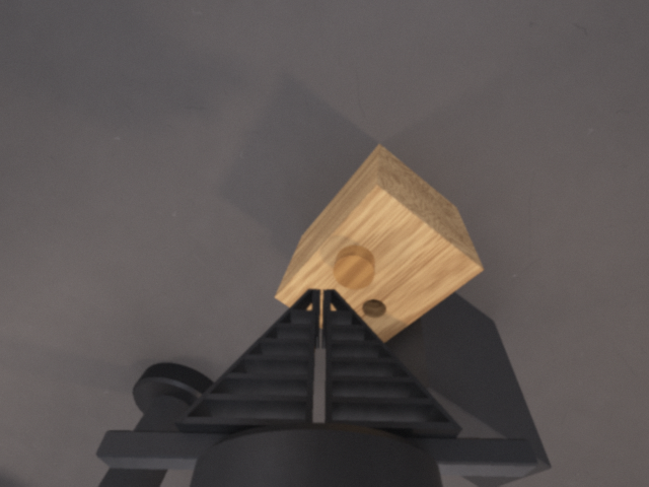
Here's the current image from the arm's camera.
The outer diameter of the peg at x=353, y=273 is 2 centimeters.
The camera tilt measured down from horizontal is 58°.
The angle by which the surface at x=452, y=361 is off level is 90°.
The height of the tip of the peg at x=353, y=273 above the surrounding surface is 1 centimeter.
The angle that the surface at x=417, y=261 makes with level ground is 0°.
